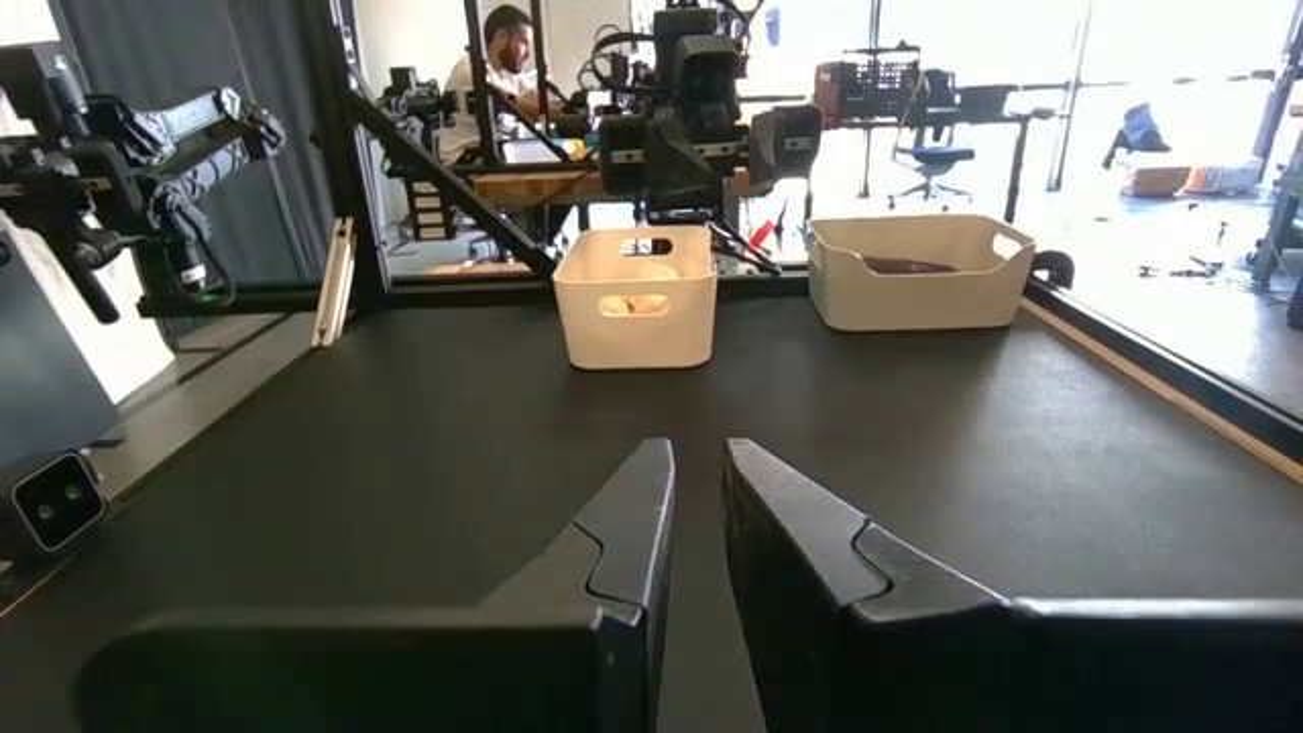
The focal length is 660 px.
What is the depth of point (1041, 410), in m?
0.438
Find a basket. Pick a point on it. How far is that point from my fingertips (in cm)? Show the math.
Where the fingertips would meet: pixel (711, 481), depth ≈ 10.9 cm
Basket: pixel (636, 316), depth ≈ 52.2 cm
Ahead = object depth − fingertip depth = 52.2 − 10.9 = 41.3 cm
Right of the fingertips ≈ -1.9 cm
Down from the fingertips ≈ -5.9 cm
Total distance = √(ahead² + right² + down²) = √(41.3² + (-1.9)² + (-5.9)²) = 41.8 cm
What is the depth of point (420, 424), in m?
0.480
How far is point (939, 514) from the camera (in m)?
0.348
